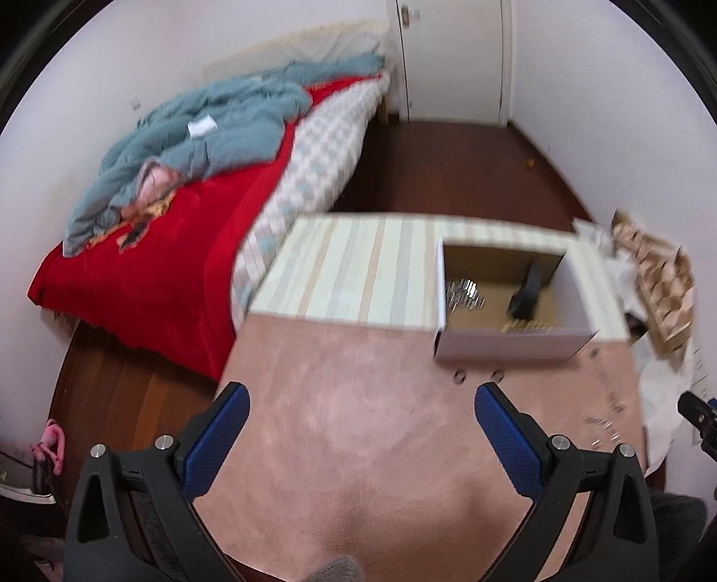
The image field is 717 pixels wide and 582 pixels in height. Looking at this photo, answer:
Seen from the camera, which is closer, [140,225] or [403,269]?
[403,269]

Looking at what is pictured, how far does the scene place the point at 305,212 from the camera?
0.495m

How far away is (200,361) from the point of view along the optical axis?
0.502m

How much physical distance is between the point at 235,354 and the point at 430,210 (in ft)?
3.477

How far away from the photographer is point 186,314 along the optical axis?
0.412 m

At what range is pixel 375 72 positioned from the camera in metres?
1.275

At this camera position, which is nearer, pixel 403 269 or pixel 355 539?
pixel 355 539

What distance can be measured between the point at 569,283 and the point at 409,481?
0.967 ft

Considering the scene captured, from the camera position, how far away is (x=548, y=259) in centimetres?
29.1

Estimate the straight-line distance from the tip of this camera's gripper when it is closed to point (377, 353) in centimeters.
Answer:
18.5

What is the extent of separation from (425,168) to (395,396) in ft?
4.681

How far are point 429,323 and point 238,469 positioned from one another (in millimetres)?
288

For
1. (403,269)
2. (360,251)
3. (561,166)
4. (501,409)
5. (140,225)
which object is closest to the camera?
(501,409)

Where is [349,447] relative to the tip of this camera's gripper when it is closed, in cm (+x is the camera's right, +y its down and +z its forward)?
(-1.1, 11.3, 12.4)

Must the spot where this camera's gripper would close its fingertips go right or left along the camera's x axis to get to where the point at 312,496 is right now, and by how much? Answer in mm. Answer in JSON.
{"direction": "left", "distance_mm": 49}

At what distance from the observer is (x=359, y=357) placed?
1.029 feet

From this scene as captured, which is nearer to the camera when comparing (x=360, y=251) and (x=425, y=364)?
(x=425, y=364)

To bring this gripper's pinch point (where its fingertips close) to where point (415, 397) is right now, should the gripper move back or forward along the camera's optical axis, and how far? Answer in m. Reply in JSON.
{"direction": "forward", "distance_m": 0.147}

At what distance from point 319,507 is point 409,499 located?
0.090 m

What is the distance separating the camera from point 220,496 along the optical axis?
226 millimetres

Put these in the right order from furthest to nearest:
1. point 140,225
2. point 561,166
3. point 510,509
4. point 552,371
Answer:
1. point 561,166
2. point 140,225
3. point 552,371
4. point 510,509

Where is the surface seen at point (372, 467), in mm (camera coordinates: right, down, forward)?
(12, 164, 241)

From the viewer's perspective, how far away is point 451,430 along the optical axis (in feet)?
0.825

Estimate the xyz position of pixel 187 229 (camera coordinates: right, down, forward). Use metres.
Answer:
(-0.320, -0.137, 0.420)

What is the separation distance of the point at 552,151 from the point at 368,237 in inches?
64.07

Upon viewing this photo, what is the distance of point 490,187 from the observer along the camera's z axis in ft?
3.993

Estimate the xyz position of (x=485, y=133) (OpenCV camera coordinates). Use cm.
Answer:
(96.5, -131.8, 166.6)
